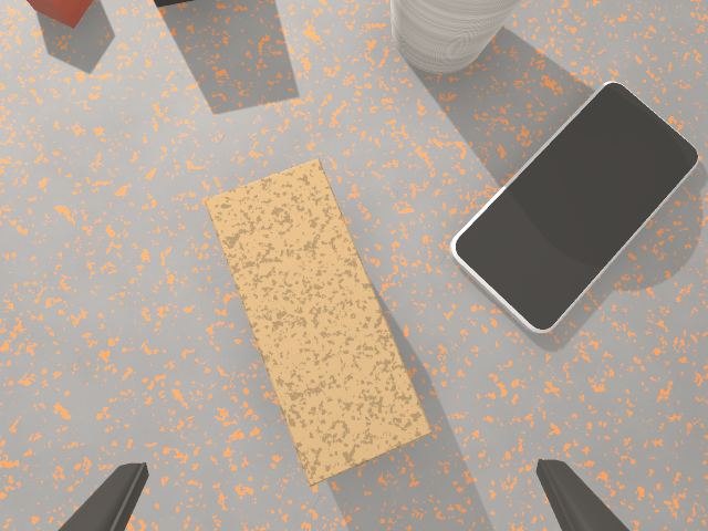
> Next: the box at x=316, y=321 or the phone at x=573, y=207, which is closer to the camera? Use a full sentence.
Comparing the box at x=316, y=321 and the phone at x=573, y=207, the smaller distance from the camera belongs to the box.
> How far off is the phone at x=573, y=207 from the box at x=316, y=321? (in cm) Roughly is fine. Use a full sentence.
The direct distance between the box at x=316, y=321 and the phone at x=573, y=207 works out to 18 cm.
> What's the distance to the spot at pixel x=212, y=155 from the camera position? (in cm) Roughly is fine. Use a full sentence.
From where the picture was taken, the spot at pixel x=212, y=155 is about 30 cm away.
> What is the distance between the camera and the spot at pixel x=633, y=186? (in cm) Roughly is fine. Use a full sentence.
The spot at pixel x=633, y=186 sits 30 cm from the camera.
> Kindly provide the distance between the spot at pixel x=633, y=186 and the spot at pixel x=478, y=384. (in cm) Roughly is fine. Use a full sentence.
A string stretched from the spot at pixel x=633, y=186 to the spot at pixel x=478, y=384 would measure 15 cm.
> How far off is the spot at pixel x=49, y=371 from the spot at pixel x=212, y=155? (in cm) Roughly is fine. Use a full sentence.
The spot at pixel x=212, y=155 and the spot at pixel x=49, y=371 are 15 cm apart.
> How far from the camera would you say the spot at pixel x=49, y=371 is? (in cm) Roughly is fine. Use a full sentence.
The distance between the lens and the spot at pixel x=49, y=371 is 27 cm.
